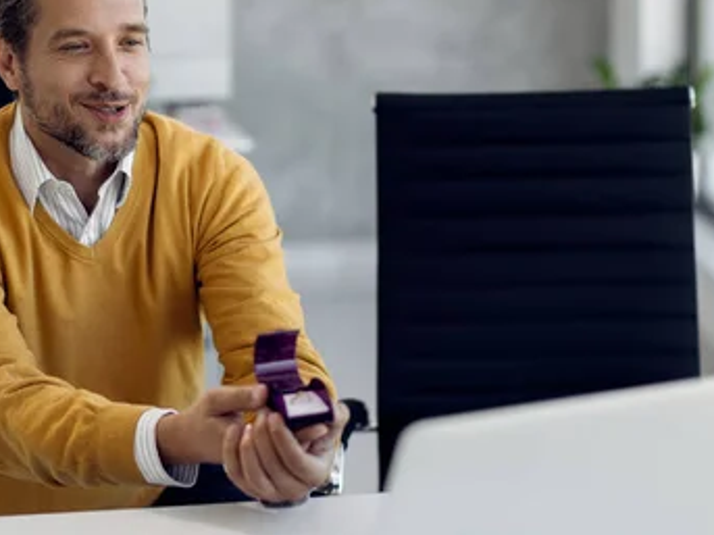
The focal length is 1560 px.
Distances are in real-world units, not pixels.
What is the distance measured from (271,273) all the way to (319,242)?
4284mm

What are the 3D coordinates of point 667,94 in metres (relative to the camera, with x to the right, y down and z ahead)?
(0.42, -0.23, 2.13)

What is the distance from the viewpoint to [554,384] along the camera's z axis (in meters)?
2.16

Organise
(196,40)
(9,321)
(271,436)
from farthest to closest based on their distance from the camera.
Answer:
(196,40) → (9,321) → (271,436)

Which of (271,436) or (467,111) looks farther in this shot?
(467,111)

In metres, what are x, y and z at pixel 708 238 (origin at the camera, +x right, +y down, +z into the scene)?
(1.15, -0.10, 5.16)

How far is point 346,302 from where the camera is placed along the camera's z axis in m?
5.96

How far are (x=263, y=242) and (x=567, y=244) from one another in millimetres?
416

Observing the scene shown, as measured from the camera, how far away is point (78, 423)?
1.69 m

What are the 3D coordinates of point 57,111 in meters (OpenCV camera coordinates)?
(-0.39, -0.20, 2.00)

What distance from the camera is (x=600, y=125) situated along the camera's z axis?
2.13 metres

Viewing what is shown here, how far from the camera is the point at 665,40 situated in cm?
573

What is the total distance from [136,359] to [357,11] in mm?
4261

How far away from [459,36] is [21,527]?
4851mm

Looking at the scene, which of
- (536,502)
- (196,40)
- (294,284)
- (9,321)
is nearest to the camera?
(536,502)

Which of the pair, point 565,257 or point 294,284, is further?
point 294,284

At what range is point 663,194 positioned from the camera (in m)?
2.13

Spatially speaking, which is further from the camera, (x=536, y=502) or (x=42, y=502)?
(x=42, y=502)

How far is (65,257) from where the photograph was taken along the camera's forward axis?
1964mm

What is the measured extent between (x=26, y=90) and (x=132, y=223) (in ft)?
0.74

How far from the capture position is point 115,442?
5.50 ft

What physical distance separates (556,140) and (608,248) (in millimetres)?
163

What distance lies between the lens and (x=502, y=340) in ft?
7.04
